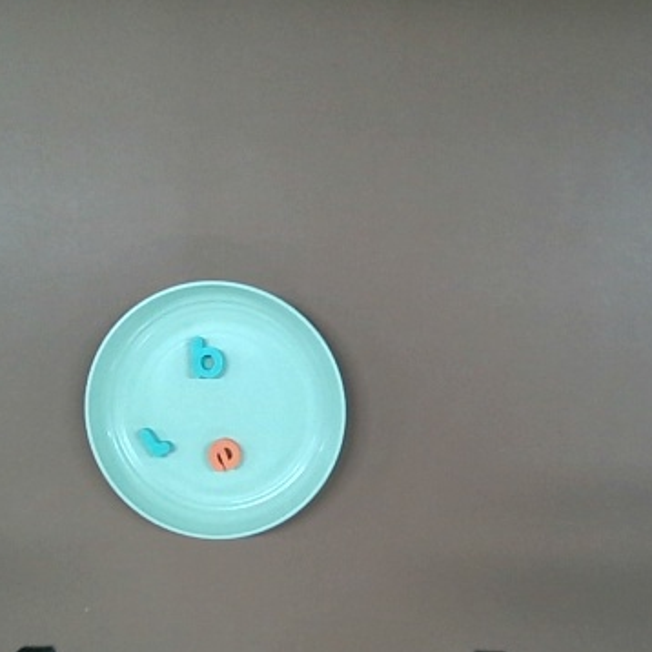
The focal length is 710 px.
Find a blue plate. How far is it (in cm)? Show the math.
Pixel: (210, 361)
Edge pixels: (86, 409), (345, 409)
Span in pixels = 345 − 86 = 259 px
Real span ≈ 19.8 cm
Distance = focal length × real span ÷ span in pixels = 710 × 19.8 ÷ 259 = 54.3 cm
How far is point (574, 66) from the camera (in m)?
0.520
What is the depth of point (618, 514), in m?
0.562
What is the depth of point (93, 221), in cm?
54.4
